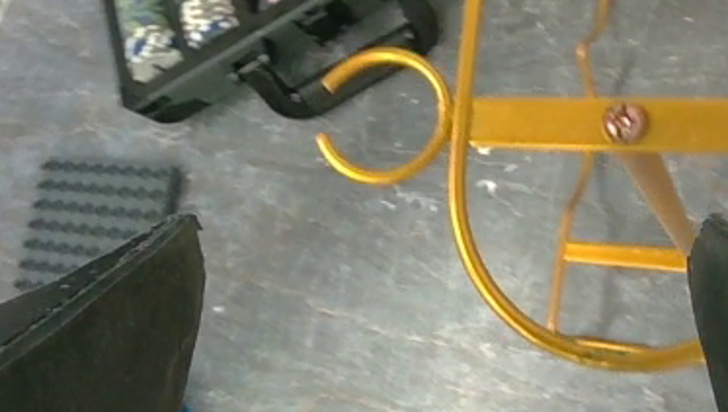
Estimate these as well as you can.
[request] Which is the more faraway one, the point at x=155, y=90 or the point at x=703, y=245?
[reply] It's the point at x=155, y=90.
[request] Which is the more faraway one, the point at x=205, y=155 or the point at x=424, y=250?
[reply] It's the point at x=205, y=155.
[request] Which is the more faraway one, the point at x=621, y=202 or the point at x=159, y=38?
[reply] It's the point at x=159, y=38.
